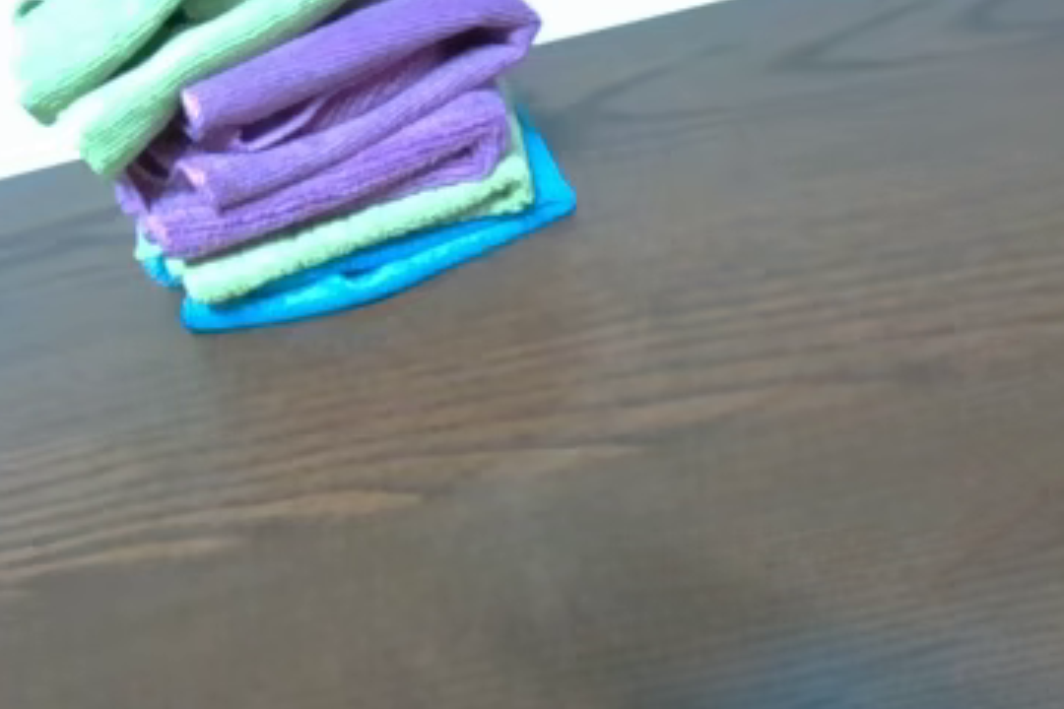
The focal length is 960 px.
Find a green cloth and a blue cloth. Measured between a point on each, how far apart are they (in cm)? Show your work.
Green cloth: at (226, 276), depth ≈ 37.9 cm
Blue cloth: at (403, 261), depth ≈ 40.2 cm
Difference in the image plane ≈ 6.7 cm
Depth difference = 40.2 - 37.9 = 2.3 cm
Straight-line distance = √(difference in the image plane² + depth difference²) = √(6.7² + 2.3²) = 7.1 cm
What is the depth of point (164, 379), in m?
0.392
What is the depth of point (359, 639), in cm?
28.3
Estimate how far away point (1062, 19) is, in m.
0.462
